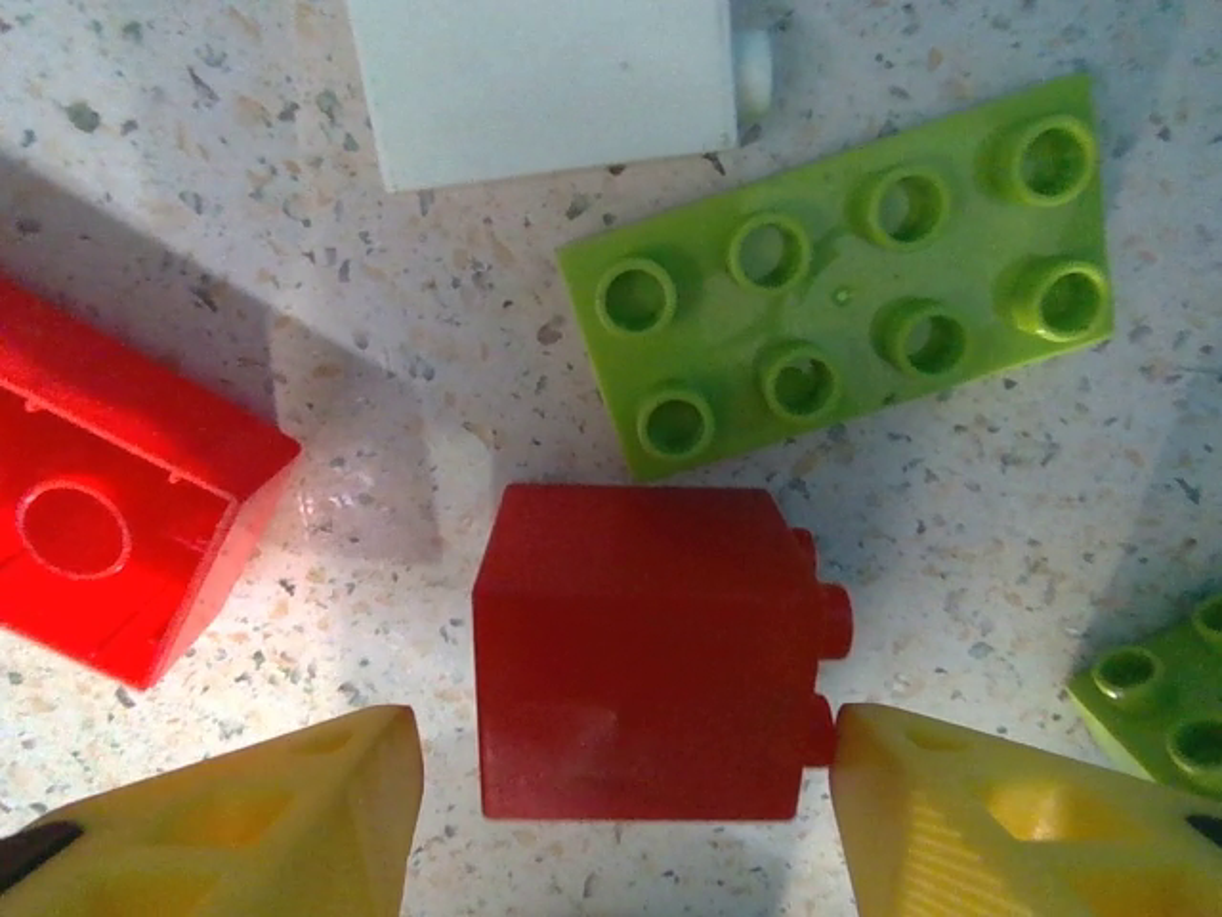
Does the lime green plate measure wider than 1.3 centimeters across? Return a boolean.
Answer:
true
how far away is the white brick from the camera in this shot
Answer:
I'd estimate 7.7 centimeters.
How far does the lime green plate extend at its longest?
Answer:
It's 6.3 centimeters long.
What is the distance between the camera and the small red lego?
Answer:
8.2 centimeters or so.
